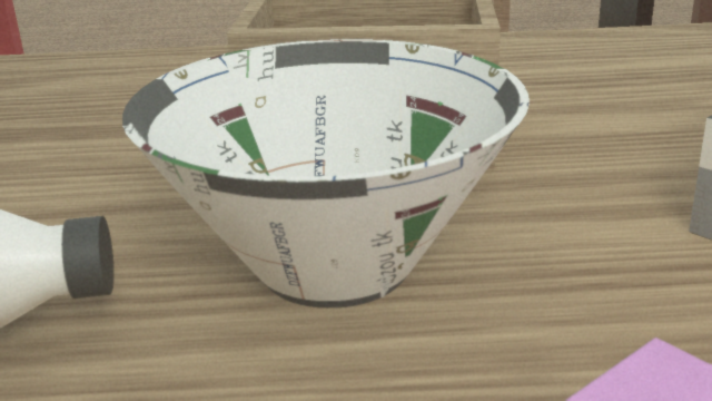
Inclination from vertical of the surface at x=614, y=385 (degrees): 90
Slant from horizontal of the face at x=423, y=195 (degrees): 60
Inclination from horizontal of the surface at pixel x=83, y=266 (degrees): 74
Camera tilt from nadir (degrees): 63
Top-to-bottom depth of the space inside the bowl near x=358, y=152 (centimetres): 7.0
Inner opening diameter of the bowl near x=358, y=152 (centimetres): 15.0
